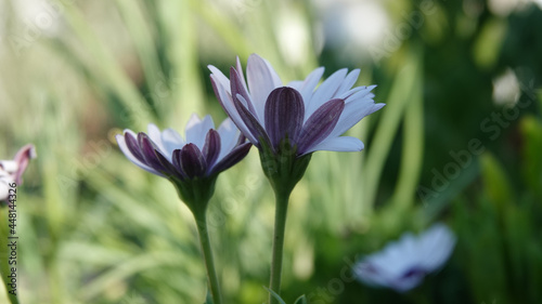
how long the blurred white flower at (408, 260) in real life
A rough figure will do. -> About 2 inches
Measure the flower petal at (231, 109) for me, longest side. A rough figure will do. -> About 1 inch
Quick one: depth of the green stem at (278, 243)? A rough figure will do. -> About 10 inches
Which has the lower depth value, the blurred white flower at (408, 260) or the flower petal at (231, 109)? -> The flower petal
